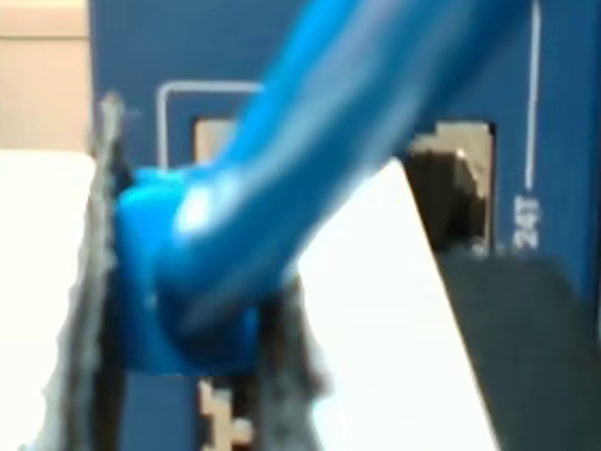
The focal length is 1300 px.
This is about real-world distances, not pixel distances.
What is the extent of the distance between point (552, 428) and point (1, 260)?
4.0cm

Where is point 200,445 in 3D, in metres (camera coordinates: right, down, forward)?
(-0.010, 0.021, 0.127)

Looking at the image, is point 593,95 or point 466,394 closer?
point 466,394

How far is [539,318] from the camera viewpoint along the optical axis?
88mm

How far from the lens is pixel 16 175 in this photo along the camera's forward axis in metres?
0.105

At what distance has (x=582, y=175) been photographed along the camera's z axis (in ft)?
0.381

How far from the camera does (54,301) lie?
8.7 centimetres

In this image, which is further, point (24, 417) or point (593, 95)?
point (593, 95)

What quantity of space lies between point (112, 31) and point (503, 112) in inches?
1.39

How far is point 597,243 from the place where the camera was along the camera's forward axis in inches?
4.61

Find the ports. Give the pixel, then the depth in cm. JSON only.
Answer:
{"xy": [220, 439], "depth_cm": 12.6}

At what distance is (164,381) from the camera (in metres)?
0.125

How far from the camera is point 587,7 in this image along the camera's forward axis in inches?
4.40

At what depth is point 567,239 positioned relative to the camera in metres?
0.118

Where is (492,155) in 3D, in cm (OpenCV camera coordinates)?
(1.7, -0.6, 11.7)

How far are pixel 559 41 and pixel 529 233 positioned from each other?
17 millimetres

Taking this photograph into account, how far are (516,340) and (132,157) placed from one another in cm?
4.6
